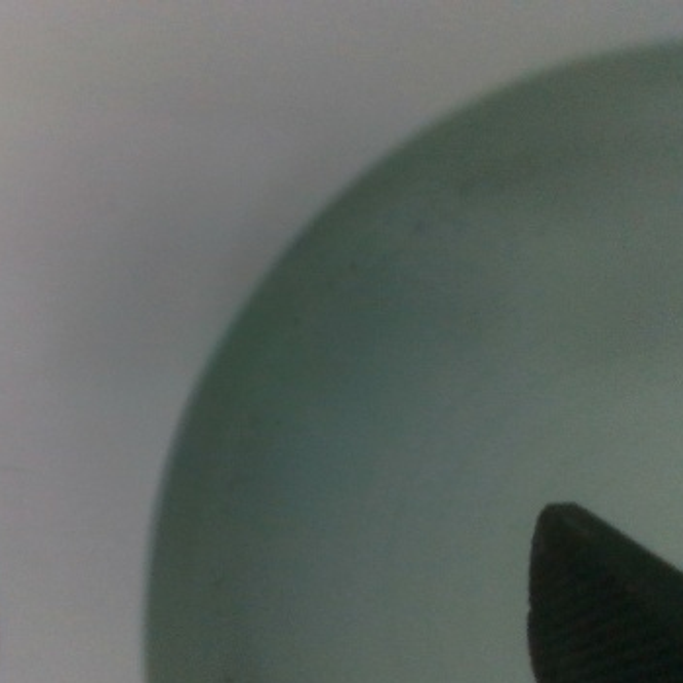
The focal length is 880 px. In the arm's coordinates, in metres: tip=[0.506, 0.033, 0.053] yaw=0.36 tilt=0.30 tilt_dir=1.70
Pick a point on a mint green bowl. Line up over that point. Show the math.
Mint green bowl: pixel (547, 328)
Where the gripper would land: (235, 496)
Offset right in the image ≈ 0.058 m
Offset up in the image ≈ 0.030 m
Image right, in the arm's axes = (cos(yaw), sin(yaw)) = (cos(0.36), sin(0.36)) = (0.936, 0.352)
Image up, in the arm's axes = (-sin(yaw), cos(yaw)) = (-0.352, 0.936)
Move = offset right * image right + offset up * image up = 0.058 * (0.936, 0.352) + 0.030 * (-0.352, 0.936) = (0.044, 0.048) m
Goal = tip + move = (0.506, 0.033) + (0.044, 0.048) = (0.550, 0.081) m
Length of the move = sqrt(0.044^2 + 0.048^2) = 0.065 m
Lined up already (within 0.02 m)? 0.065 >= 0.02, so no
